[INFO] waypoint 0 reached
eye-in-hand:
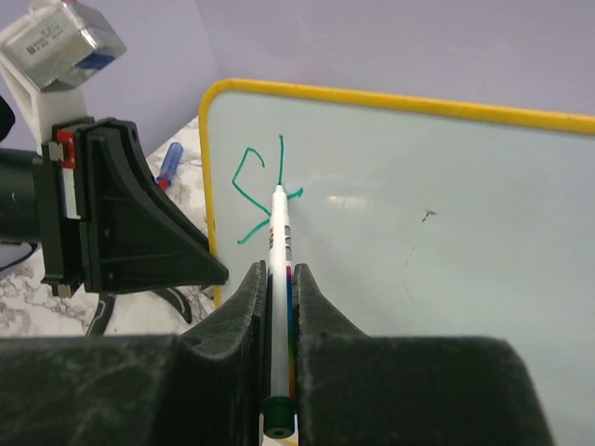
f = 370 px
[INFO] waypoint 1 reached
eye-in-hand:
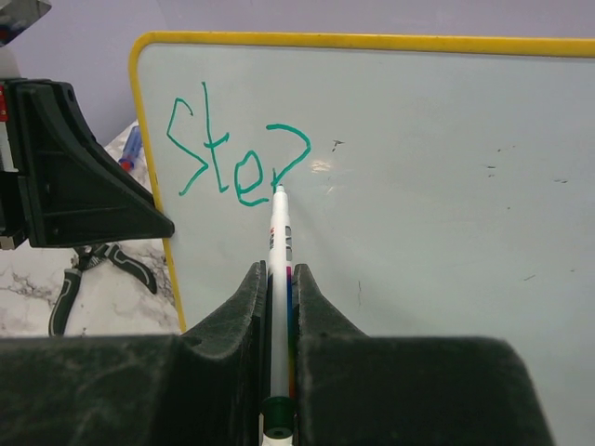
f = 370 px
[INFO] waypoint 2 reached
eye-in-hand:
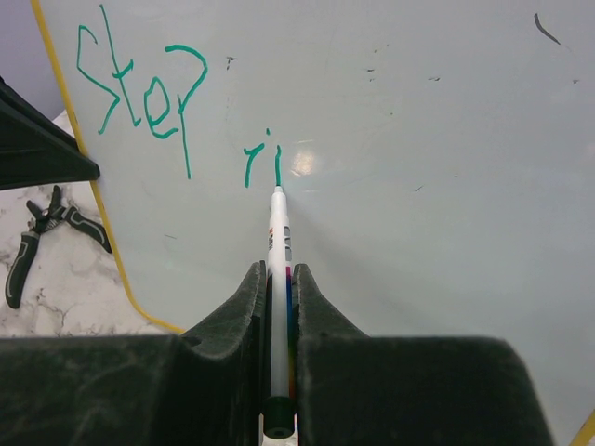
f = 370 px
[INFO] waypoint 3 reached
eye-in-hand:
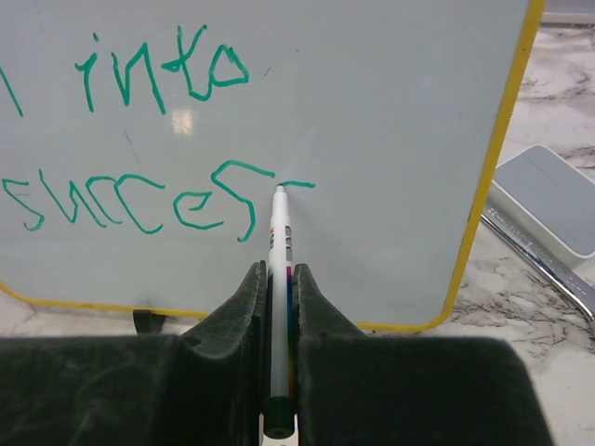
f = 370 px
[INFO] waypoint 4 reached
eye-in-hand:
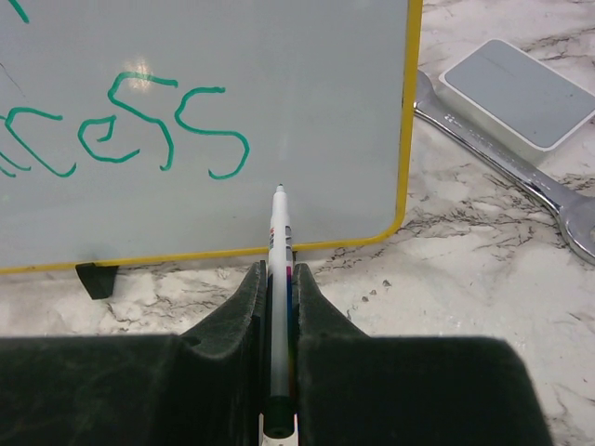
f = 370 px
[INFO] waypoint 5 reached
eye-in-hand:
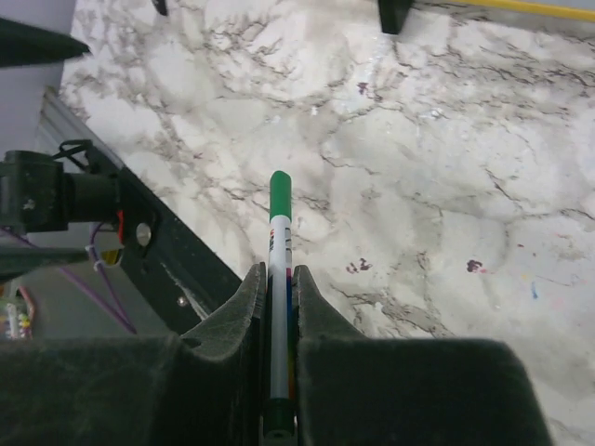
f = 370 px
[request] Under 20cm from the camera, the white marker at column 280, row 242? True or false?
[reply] True.
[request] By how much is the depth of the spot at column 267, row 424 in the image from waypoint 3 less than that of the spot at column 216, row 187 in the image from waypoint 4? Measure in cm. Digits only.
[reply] 13.2
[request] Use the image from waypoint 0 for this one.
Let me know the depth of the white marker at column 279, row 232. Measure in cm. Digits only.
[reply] 16.3
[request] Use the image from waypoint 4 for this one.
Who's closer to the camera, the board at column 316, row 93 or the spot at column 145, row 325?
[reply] board at column 316, row 93
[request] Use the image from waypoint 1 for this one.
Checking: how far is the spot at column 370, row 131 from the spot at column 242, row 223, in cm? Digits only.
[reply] 10.3
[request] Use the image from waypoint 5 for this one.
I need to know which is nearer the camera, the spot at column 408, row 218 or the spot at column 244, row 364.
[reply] spot at column 244, row 364
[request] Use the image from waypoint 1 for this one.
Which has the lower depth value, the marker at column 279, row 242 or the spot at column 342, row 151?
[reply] marker at column 279, row 242
